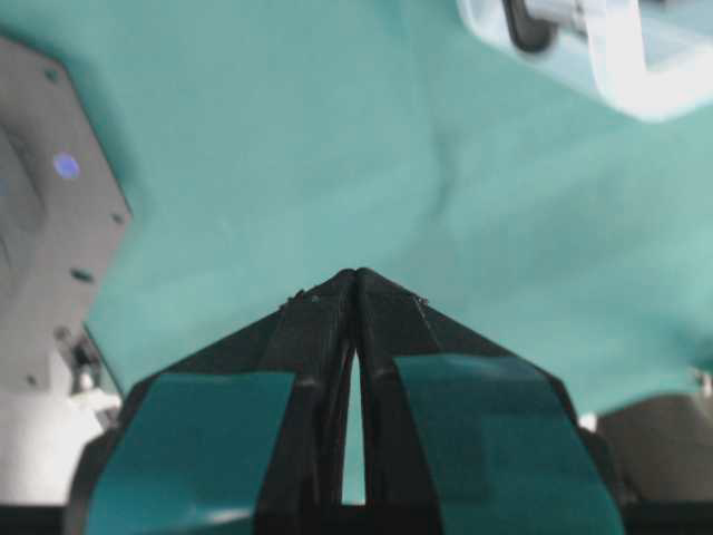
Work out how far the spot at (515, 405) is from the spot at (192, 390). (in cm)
about 4.2 centimetres
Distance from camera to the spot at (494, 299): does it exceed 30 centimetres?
yes
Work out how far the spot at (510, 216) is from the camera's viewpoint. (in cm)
about 46.8 centimetres
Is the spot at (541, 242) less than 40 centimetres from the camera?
no
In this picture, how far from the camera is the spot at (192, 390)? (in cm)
about 9.3 centimetres
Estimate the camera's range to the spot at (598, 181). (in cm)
about 47.2 centimetres
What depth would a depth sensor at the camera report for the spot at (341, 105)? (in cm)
about 40.7 centimetres
